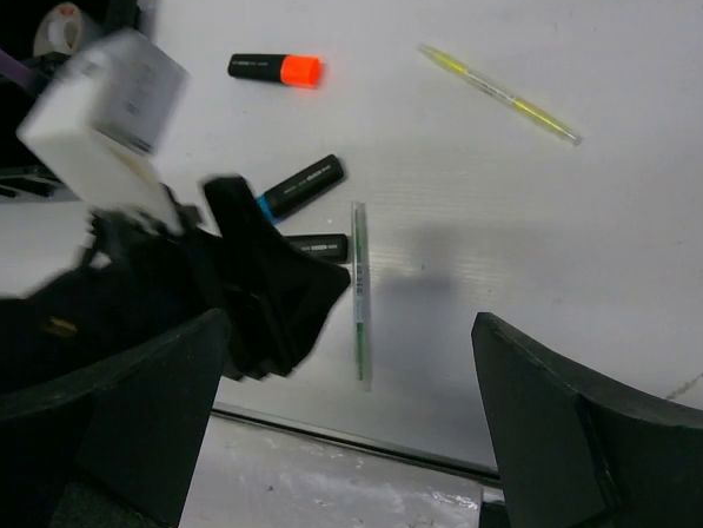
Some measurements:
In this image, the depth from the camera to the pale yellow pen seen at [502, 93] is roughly 0.345 m.
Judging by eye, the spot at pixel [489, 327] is 0.128 m from the camera.
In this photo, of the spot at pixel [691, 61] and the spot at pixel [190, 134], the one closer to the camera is the spot at pixel [691, 61].
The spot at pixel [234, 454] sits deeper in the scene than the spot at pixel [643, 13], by 0.089 m.
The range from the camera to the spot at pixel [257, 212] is 0.203 m.
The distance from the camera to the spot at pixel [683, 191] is 0.288 m.
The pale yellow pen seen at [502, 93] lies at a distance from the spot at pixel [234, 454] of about 0.369 m.
